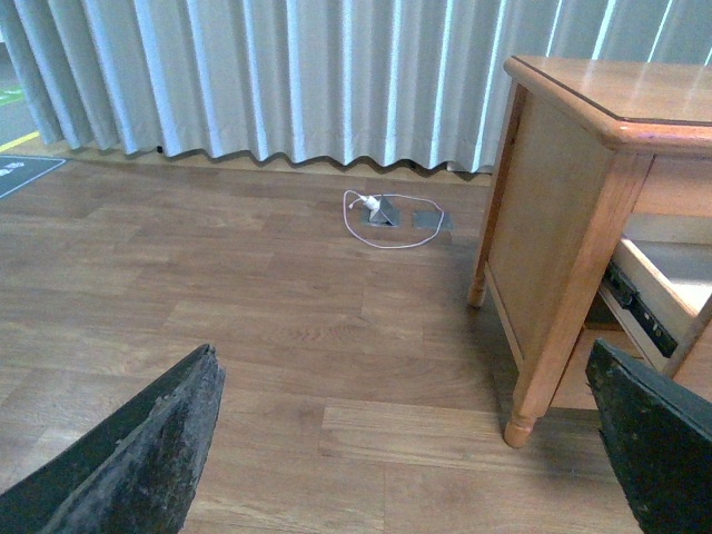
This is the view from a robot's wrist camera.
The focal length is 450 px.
Q: In terms of distance to the camera, which is greater: the nightstand @ 556,200 or the floor @ 224,300? Use a full sentence.
A: In terms of distance to the camera, between the nightstand @ 556,200 and the floor @ 224,300 the larger belongs to the floor.
Q: Find the distance between pixel 617,476 and the camera. Use a full sentence.
A: Pixel 617,476 lies at roughly 3.5 inches from the camera.
Q: The floor @ 224,300 from the nightstand @ 556,200, distance? Use a full sentence.
A: The distance of the floor @ 224,300 from the nightstand @ 556,200 is about 28.6 inches.
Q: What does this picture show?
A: It shows a gripper's view of a room with a wooden cabinet, a wood-look floor, a white cable and pale hanging blinds or curtains.
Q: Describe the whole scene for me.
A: A wooden piece of furniture with an open drawer stands on the right of a wood-look floor. Pale vertical blinds or curtains hang along the back, and a white cable is plugged in at a floor outlet in front of them. Two dark gripper fingers reach in from the lower corners.
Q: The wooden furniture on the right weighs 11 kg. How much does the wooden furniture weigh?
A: 11 kg
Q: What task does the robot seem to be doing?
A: It may be about to work with the open drawer, but the gripper isn't holding anything yet.
Q: Estimate the camera's range to pixel 689,452. Use a full sentence.
A: Looking through the camera, pixel 689,452 is about 2.8 inches away.
